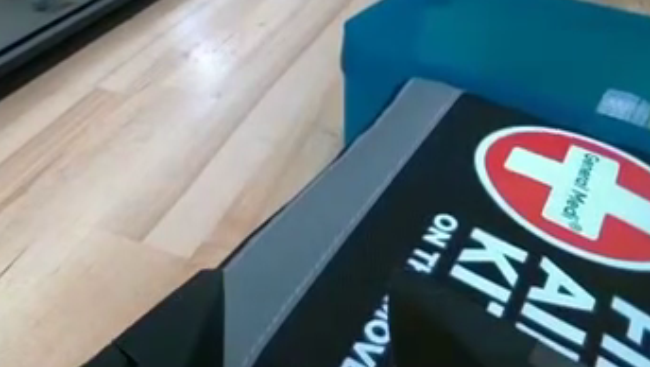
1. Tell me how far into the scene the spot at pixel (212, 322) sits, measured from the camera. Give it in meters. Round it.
I'd say 0.08 m.
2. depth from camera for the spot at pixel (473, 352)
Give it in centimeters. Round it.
Maybe 8 cm.
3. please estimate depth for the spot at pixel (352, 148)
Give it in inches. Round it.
About 8 in.
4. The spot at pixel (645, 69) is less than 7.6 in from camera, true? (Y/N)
N
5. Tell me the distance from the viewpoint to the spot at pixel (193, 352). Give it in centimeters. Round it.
The spot at pixel (193, 352) sits about 7 cm away.
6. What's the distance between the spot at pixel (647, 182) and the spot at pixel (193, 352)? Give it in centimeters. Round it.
Estimated: 18 cm.
